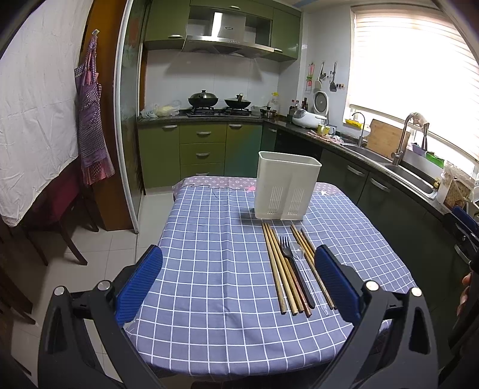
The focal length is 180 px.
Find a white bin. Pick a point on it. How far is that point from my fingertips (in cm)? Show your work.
Where the fingertips would meet: at (237, 244), depth ≈ 13.1 cm
White bin: at (285, 177), depth ≈ 40.4 cm
Ahead = object depth − fingertip depth = 40.4 − 13.1 = 27.3 cm
Right of the fingertips ≈ 10.7 cm
Down from the fingertips ≈ -7.6 cm
Distance = √(ahead² + right² + down²) = √(27.3² + 10.7² + (-7.6)²) = 30.3 cm
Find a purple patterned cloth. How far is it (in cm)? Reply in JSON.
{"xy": [210, 318], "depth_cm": 23.4}
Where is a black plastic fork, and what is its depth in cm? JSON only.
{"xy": [285, 246], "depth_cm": 38.1}
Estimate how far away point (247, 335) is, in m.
0.21
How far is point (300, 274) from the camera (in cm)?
31.2
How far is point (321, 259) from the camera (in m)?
0.10
